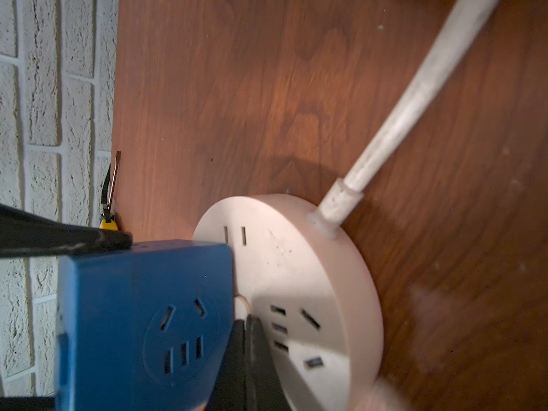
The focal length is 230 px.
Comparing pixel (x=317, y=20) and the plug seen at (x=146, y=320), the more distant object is pixel (x=317, y=20).
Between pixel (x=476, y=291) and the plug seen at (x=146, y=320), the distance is 11 centimeters.
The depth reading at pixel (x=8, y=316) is 44 centimeters.
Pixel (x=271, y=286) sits 10 centimeters from the camera.
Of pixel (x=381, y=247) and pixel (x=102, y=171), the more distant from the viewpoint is pixel (x=102, y=171).
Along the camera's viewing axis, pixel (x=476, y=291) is 8 centimeters out.
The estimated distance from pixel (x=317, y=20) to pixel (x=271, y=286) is 12 centimeters.
